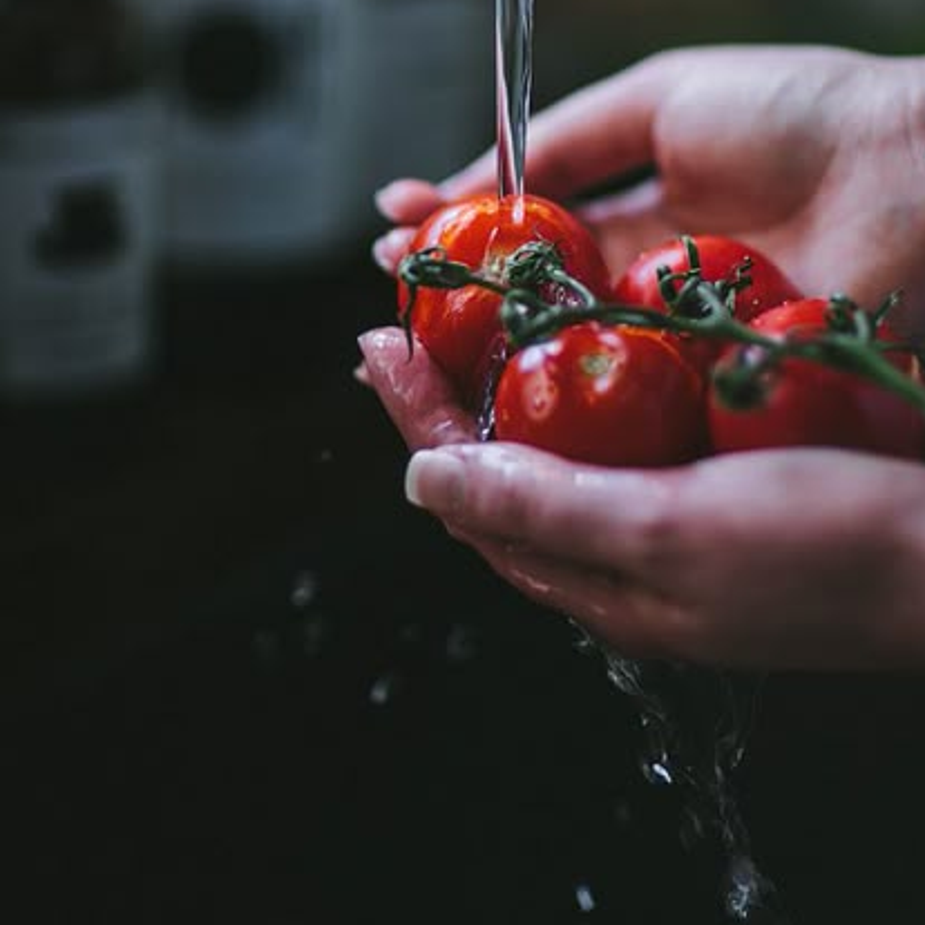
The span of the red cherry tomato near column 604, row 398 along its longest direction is 44 millimetres.
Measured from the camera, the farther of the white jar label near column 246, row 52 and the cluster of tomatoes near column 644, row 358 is the white jar label.
